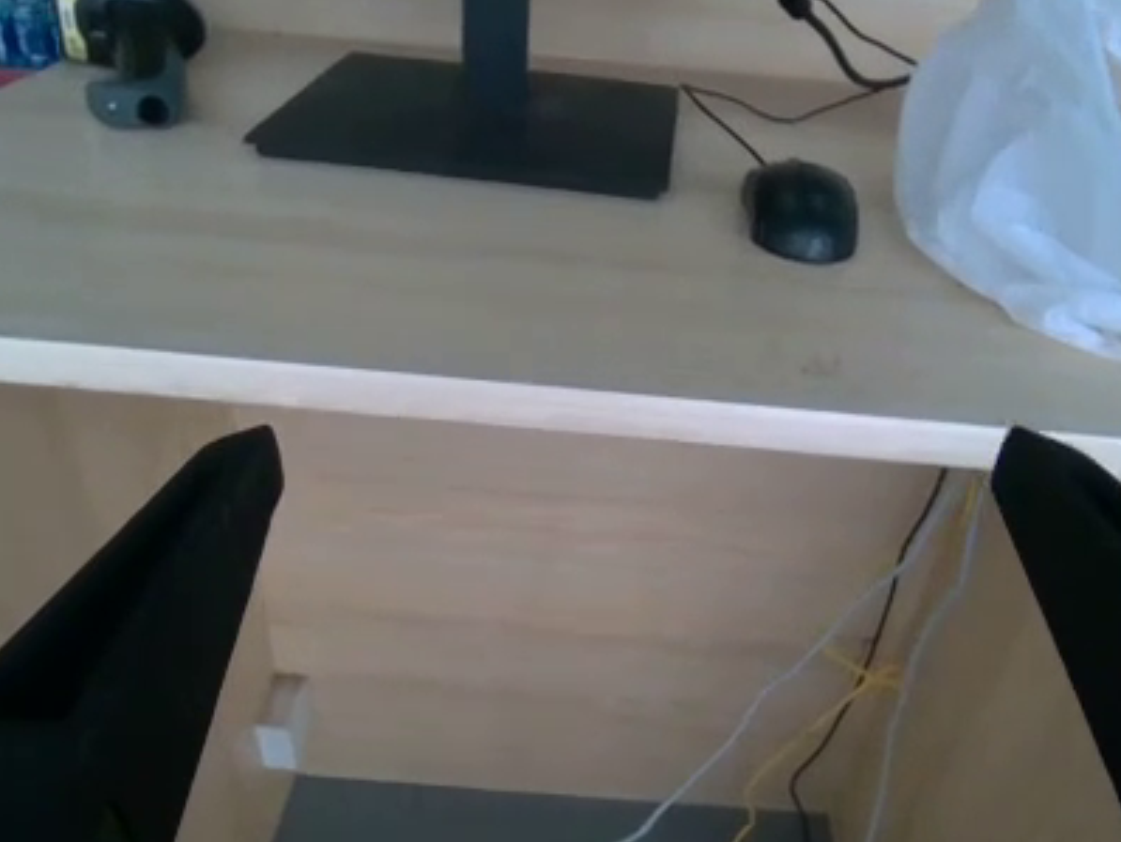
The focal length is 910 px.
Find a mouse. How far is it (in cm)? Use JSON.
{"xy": [798, 195], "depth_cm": 41.5}
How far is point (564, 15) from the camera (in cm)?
63.6
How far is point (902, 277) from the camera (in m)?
0.404
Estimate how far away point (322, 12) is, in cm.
61.3
